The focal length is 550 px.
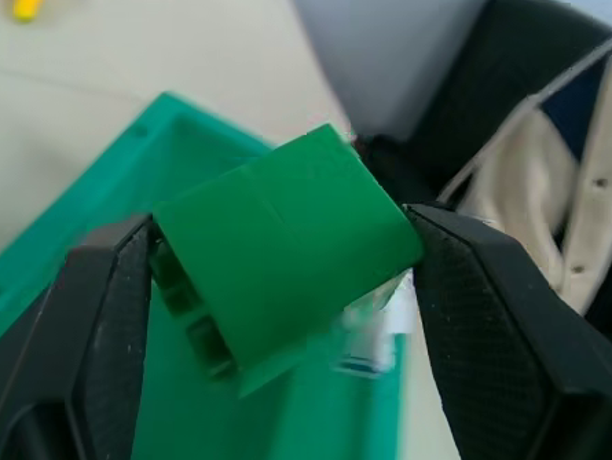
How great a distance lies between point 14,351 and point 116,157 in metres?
0.13

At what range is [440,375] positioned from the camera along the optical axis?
9.0 centimetres

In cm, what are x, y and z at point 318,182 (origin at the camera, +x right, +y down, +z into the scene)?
(0.2, -0.9, 10.6)

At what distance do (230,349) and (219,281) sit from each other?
1.2 centimetres

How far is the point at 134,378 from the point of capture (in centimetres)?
8.0

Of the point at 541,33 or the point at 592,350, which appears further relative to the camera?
the point at 541,33

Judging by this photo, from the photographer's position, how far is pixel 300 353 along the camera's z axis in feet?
0.32

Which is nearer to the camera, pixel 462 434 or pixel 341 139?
pixel 462 434

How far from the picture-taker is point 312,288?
9.6 centimetres

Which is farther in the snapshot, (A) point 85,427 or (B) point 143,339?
(B) point 143,339

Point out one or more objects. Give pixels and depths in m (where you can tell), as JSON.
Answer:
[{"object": "green block", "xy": [277, 240], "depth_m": 0.099}, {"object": "teal bin", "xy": [194, 449]}]

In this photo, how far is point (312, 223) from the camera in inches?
3.99

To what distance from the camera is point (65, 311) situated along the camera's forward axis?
0.07m

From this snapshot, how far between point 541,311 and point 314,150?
5.5 cm

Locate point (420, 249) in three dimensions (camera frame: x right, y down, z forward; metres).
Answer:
(0.020, 0.003, 0.101)

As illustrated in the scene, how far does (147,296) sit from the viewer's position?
0.311 ft

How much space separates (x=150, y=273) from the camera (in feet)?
0.32

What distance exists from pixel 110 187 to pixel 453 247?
0.12 m
